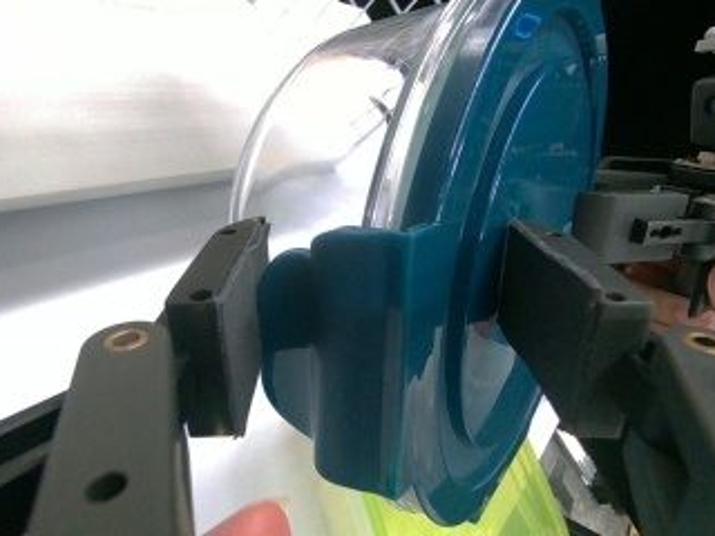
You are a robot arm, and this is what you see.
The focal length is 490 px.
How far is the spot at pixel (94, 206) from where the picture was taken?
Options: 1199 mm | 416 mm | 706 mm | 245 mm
245 mm
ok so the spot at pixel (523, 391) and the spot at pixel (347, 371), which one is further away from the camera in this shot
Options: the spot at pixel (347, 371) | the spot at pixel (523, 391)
the spot at pixel (523, 391)
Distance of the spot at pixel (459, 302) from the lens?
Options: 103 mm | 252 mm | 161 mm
103 mm
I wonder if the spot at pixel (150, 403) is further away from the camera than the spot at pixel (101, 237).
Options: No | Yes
No
